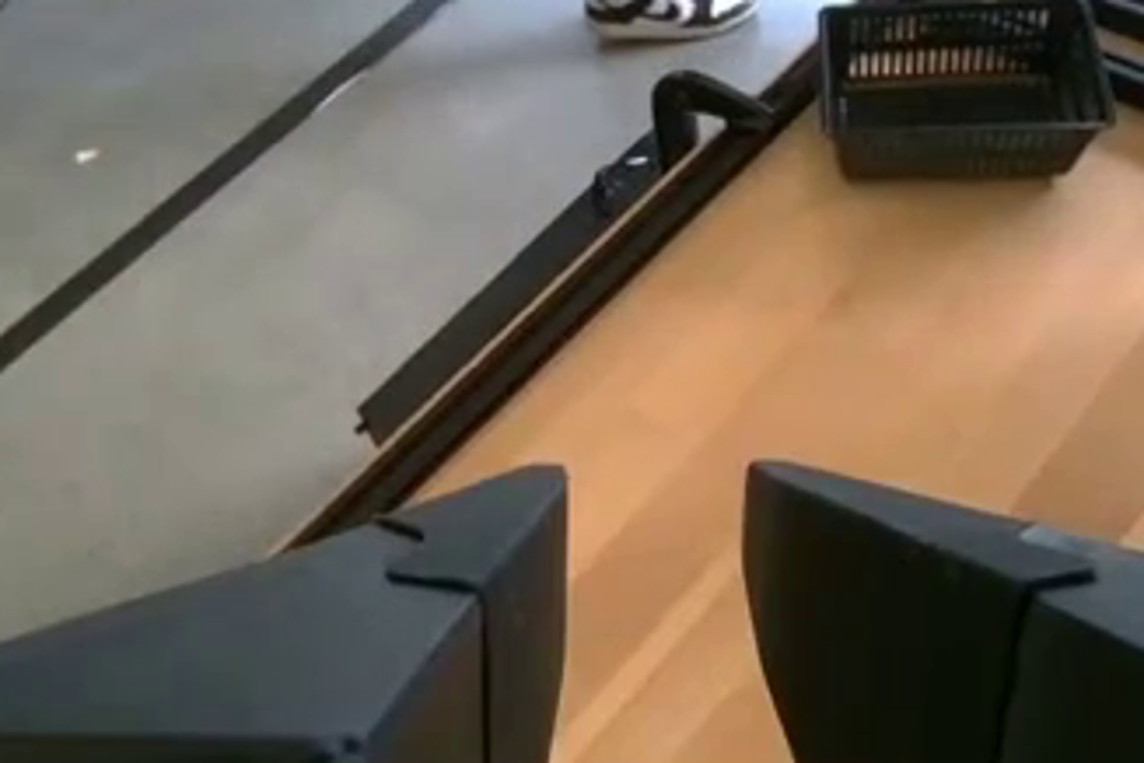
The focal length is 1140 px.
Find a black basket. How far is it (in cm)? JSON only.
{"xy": [967, 85], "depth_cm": 72.3}
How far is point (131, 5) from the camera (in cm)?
272.3
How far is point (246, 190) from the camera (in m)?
2.23
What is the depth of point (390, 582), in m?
0.06
